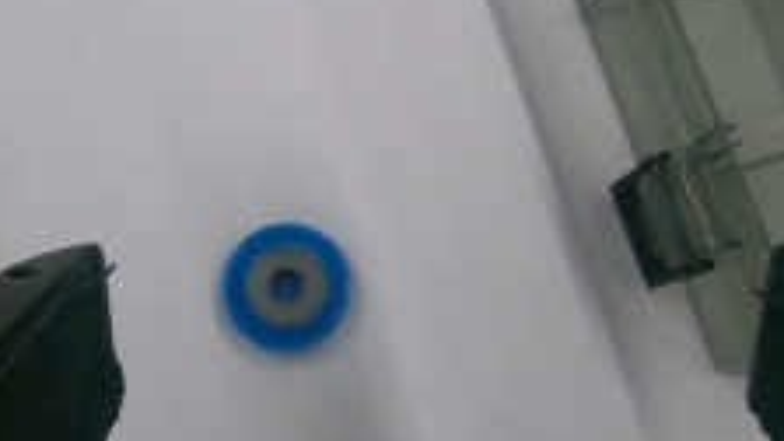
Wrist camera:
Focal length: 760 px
- Report the depth value at the blue disc. (in inches) A rough figure will do.
- 7 inches.
- I'm curious how wide the blue disc is. (in inches) A rough figure will do.
- 1 inch.
